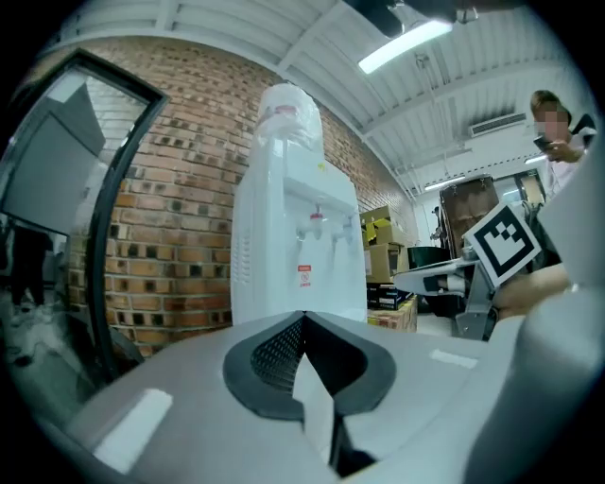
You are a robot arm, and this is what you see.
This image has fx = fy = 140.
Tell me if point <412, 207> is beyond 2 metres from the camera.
yep
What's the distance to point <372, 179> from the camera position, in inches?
69.9 inches
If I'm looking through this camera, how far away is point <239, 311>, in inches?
12.5 inches
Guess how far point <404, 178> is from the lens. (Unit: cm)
317.4 centimetres
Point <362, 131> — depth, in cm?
201.7 centimetres
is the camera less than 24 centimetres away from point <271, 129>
nope
